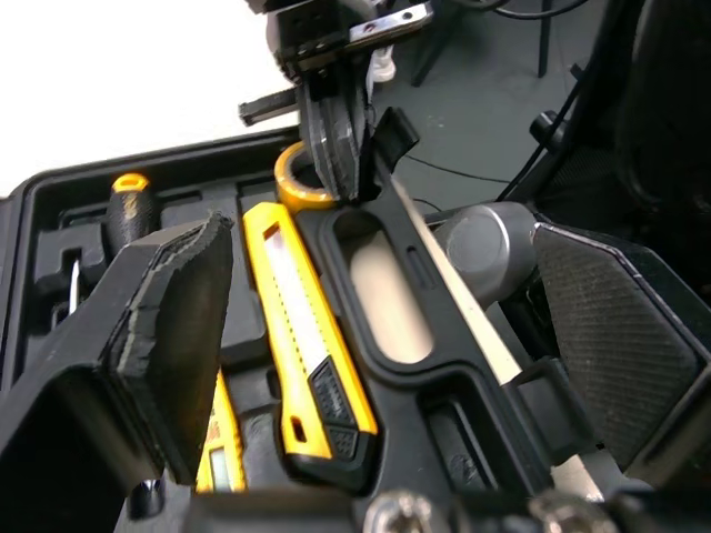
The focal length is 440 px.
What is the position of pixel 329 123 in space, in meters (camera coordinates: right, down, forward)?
(-0.014, -0.076, 0.231)

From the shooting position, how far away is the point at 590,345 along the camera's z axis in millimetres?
79

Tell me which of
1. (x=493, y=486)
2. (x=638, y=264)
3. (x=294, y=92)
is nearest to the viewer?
(x=638, y=264)

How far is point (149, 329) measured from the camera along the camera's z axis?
5.9 centimetres

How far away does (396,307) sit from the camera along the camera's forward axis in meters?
0.22

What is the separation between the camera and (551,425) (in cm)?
17.0

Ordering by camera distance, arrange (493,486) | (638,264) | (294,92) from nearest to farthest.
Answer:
(638,264), (493,486), (294,92)

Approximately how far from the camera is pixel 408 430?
0.17 metres

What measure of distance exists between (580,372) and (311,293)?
0.14 meters

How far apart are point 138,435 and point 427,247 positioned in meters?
0.19

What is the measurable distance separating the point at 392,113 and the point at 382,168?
3.2cm

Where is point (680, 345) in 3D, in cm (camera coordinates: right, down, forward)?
(4.5, 1.1, 5.9)

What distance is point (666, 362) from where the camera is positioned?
0.06m

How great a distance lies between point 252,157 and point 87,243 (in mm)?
103

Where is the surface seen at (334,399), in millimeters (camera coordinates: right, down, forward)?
(-9, 57, 184)

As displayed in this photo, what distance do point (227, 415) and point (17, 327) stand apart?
0.10 meters

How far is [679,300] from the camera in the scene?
0.211 ft

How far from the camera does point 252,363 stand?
198mm

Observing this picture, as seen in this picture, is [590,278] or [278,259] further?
[278,259]

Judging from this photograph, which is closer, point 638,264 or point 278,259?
point 638,264

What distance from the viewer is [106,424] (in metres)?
0.06

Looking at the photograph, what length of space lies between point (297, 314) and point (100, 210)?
13.4 cm

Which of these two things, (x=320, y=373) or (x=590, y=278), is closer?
(x=590, y=278)
